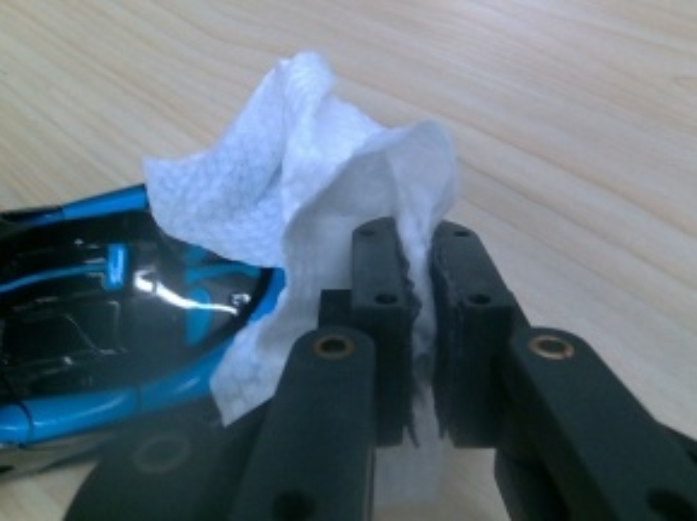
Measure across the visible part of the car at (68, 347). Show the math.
Physical span ≈ 6.1 cm
Edge pixels: (68, 206), (68, 457)
Span in the image = 457 - 206 = 251 px
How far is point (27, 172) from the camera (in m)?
0.18
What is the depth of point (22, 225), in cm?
13.3
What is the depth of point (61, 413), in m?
0.11
